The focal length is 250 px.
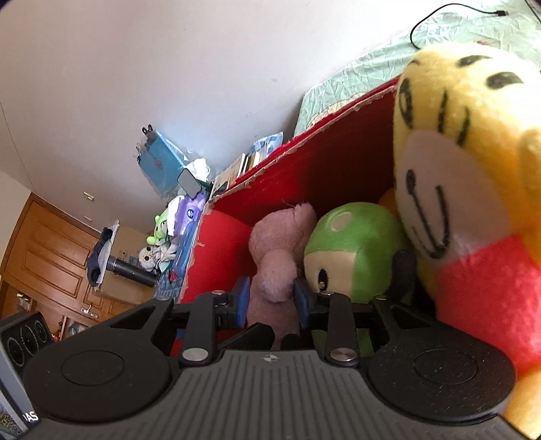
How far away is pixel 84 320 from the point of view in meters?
1.712

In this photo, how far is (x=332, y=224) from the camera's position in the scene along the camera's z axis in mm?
145

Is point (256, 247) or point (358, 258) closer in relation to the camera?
point (358, 258)

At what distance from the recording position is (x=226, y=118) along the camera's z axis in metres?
0.658

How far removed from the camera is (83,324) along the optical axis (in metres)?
1.696

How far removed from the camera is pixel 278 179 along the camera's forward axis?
0.707 ft

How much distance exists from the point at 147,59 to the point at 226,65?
0.223 meters

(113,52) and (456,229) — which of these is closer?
(456,229)

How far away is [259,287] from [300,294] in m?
0.026

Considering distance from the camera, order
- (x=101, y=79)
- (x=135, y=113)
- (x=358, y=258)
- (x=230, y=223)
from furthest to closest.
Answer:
(x=135, y=113), (x=101, y=79), (x=230, y=223), (x=358, y=258)

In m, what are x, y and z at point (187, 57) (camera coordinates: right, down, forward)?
(-0.205, -0.393, 0.493)

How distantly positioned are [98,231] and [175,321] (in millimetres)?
2496

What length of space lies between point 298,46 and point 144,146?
24.12 inches

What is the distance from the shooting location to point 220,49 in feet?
1.544

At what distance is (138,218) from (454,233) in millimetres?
1645

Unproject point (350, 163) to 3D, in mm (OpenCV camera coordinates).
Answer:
(59, -42, 182)

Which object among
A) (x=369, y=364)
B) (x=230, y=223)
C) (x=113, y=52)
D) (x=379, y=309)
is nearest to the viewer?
(x=369, y=364)

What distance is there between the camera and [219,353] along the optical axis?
0.191ft

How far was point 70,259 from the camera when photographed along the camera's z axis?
1.784 m

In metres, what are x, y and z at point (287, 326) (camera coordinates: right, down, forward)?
(0.008, 0.054, 0.120)

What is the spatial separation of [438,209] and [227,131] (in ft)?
2.312

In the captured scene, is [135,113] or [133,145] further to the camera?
[133,145]

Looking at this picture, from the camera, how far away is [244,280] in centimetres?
12.2
